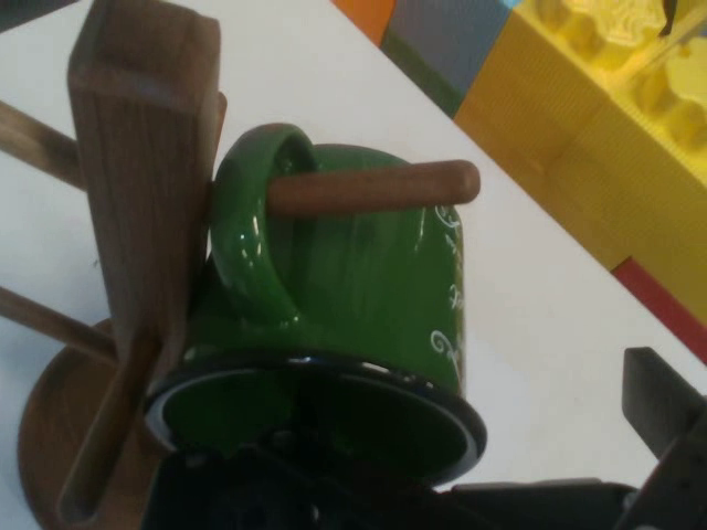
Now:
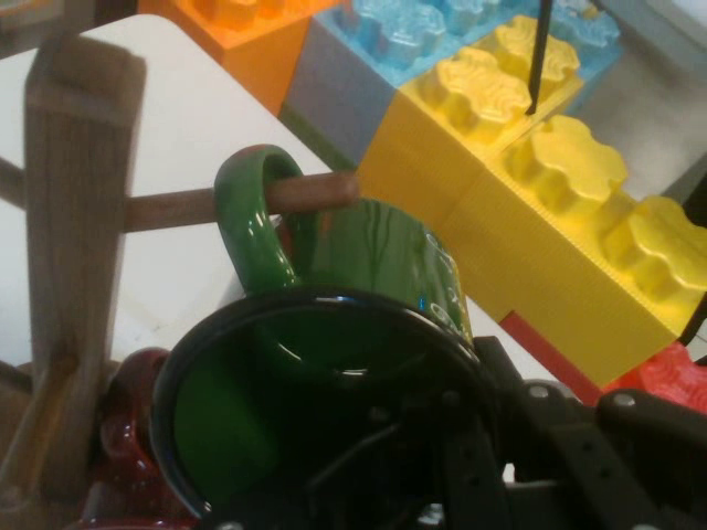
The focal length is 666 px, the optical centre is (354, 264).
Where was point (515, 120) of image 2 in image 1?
[646, 43]
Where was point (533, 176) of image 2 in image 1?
[664, 108]
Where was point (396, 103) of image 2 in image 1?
[510, 25]
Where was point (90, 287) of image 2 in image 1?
[164, 279]
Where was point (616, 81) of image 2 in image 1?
out of view
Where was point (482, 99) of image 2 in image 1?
[609, 20]
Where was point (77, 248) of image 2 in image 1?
[147, 241]
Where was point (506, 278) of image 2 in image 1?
[625, 221]
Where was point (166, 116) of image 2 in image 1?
[263, 51]
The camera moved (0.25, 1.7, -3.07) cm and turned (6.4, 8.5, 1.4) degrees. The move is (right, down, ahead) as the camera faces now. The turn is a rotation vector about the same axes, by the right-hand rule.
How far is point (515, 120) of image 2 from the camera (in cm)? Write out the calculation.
In image 1: (646, 43)
Lens distortion: small
With the camera's turn undone = (646, 43) rotated by (-6.4, -8.5, -1.4) degrees = (524, 127)
Disparity in x = 524 − 515 = 9 px, too small to triangulate
Depth by eye ≈ 92.9 cm
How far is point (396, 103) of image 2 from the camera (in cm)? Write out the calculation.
In image 1: (510, 25)
Lens distortion: small
With the camera's turn undone = (510, 25) rotated by (-6.4, -8.5, -1.4) degrees = (400, 108)
Disparity in y = 108 − 103 = 5 px, too small to triangulate
Depth by eye ≈ 90.8 cm
